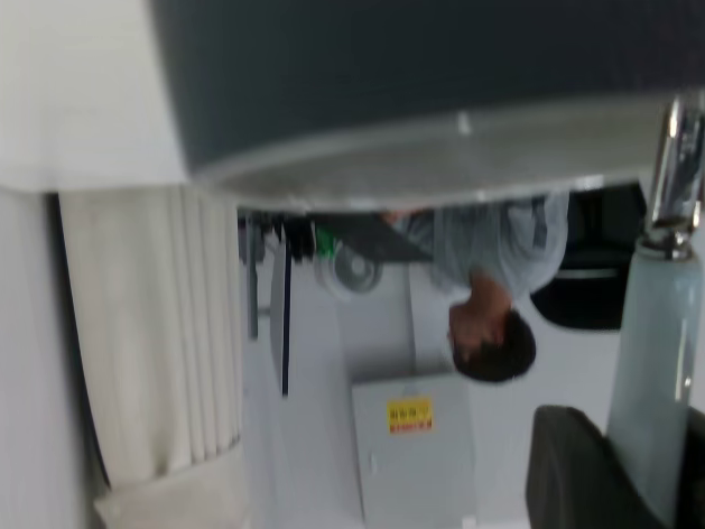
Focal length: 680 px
closer one (the surface at (174, 485), the person near (491, 298)) - The surface at (174, 485).
nearest to cam (the surface at (119, 266)|the surface at (337, 389)) - The surface at (119, 266).
the surface at (298, 349) or the surface at (539, 479) farther away - The surface at (298, 349).
closer one (the surface at (563, 324), the surface at (520, 404)) - The surface at (563, 324).
estimated 3D distance, the person near (491, 298) to the surface at (563, 324) - 0.45 metres.
